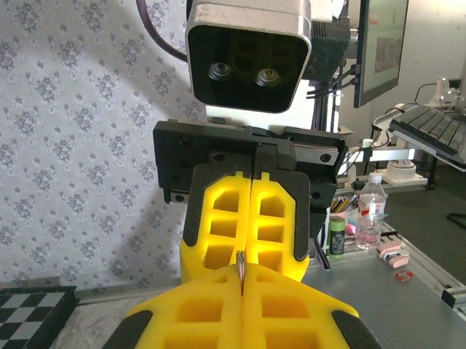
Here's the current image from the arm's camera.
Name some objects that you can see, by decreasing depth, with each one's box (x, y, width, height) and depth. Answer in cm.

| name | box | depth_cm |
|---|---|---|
| clear plastic bottle | [355, 172, 32, 77] | 78.7 |
| green bottle | [329, 216, 17, 41] | 77.4 |
| red tape roll | [396, 270, 18, 12] | 71.5 |
| checkerboard | [0, 287, 77, 62] | 58.8 |
| black keyboard | [390, 106, 76, 50] | 57.3 |
| computer monitor | [354, 0, 54, 108] | 53.9 |

